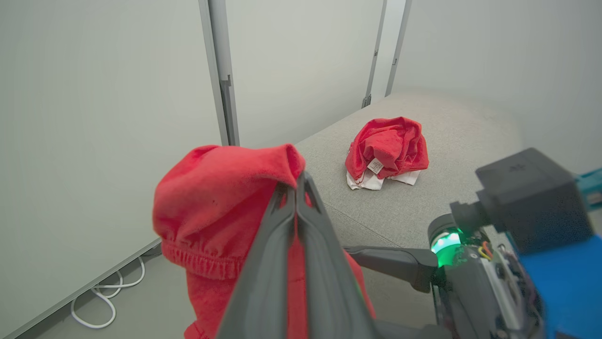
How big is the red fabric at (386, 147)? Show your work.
Real span: about 15.6 cm
Endpoints: (348, 153), (425, 141)
Span in the image = sqrt((425 - 348)^2 + (153 - 141)^2) = 78 px
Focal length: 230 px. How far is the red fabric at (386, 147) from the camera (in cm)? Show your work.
Depth = focal length * real span / span in the image = 230 * 15.6 / 78 = 46.0 cm
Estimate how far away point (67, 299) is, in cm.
53.2
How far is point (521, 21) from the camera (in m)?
0.889
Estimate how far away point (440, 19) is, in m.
1.101
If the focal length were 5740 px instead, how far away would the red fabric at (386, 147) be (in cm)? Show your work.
Depth = focal length * real span / span in the image = 5740 * 15.6 / 78 = 1148.0 cm
